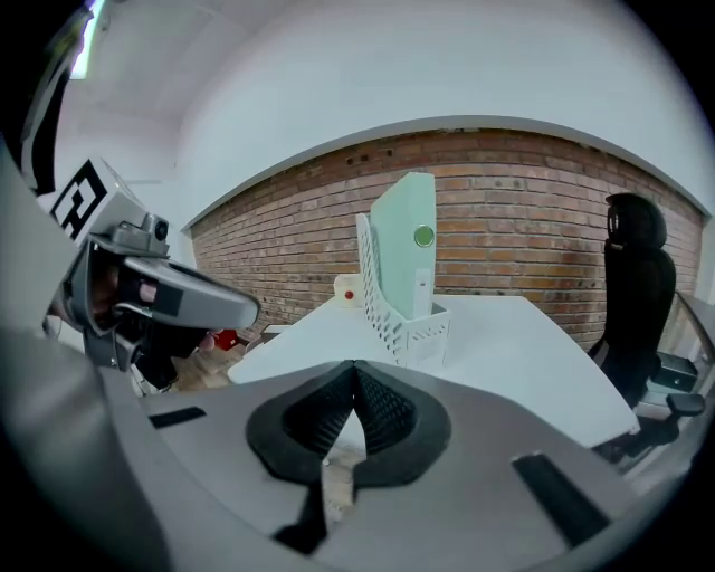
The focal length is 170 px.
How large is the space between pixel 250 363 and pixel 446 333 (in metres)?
0.419

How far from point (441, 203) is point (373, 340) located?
60.0 centimetres

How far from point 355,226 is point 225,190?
39.28 inches

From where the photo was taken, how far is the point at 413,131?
52.9 centimetres

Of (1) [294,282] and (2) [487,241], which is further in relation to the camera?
(1) [294,282]

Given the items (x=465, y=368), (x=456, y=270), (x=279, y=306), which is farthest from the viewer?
(x=279, y=306)

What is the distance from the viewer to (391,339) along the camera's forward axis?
305 millimetres

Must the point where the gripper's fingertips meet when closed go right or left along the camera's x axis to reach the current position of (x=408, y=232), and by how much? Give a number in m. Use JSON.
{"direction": "right", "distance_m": 0.076}

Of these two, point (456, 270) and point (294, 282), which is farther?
point (294, 282)

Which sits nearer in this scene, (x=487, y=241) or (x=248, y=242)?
(x=487, y=241)

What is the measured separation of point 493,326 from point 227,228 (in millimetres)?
1814

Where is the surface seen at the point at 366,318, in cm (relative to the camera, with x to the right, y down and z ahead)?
(3.3, 12.1, 51.9)

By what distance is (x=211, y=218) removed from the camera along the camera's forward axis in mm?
1301

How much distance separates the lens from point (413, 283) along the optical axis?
0.227 meters

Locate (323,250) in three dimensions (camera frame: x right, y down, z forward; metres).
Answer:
(-0.181, -0.162, 0.899)

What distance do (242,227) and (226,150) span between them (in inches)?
23.47

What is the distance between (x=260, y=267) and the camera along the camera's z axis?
44.91 inches

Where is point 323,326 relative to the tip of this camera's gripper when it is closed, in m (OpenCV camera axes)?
(-0.093, 0.087, 0.387)

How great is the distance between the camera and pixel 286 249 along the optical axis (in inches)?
39.32

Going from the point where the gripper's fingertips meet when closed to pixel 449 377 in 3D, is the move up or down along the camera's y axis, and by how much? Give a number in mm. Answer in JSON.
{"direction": "down", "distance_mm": 131}

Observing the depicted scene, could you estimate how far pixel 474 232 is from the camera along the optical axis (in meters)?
0.597

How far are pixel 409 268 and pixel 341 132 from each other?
2.276ft

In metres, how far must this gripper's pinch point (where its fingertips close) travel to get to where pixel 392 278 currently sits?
0.209

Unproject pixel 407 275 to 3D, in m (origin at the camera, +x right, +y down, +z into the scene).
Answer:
(0.073, -0.007, 0.238)

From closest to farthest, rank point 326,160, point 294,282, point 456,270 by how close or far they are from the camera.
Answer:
1. point 456,270
2. point 326,160
3. point 294,282

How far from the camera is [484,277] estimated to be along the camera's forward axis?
62.3 centimetres

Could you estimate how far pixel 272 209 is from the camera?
969 mm
